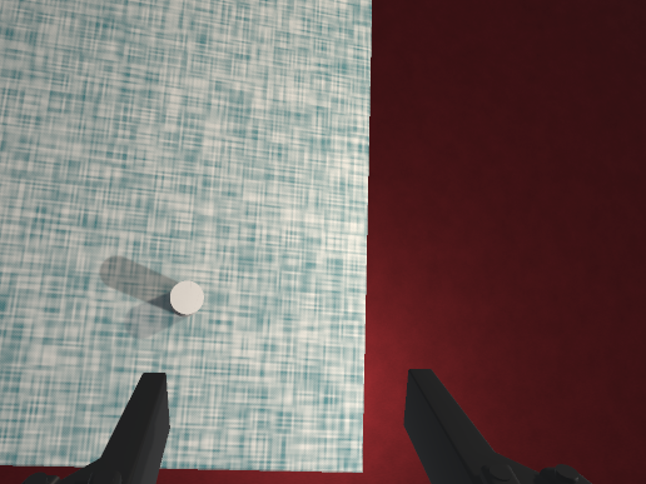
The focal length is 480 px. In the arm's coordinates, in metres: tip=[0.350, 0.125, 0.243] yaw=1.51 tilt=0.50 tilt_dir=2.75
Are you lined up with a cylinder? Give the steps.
Cylinder: at (187, 298)
Going straight down, the gripper lands at: (210, 361)
Offset right in the picture ≈ -0.024 m
Offset up in the picture ≈ 0.056 m
Picture right, in the arm's axes = (cos(yaw), sin(yaw)) = (cos(1.51), sin(1.51)) = (0.061, 0.998)
Picture up, in the arm's axes = (-sin(yaw), cos(yaw)) = (-0.998, 0.061)
Move = offset right * picture right + offset up * picture up = -0.024 * (0.061, 0.998) + 0.056 * (-0.998, 0.061) = (-0.057, -0.021) m
Goal = tip + move = (0.350, 0.125) + (-0.057, -0.021) = (0.293, 0.104) m
Length of the move = sqrt((-0.057)^2 + (-0.021)^2) = 0.061 m
Lined up (within 0.02 m)? 0.061 >= 0.02, so no
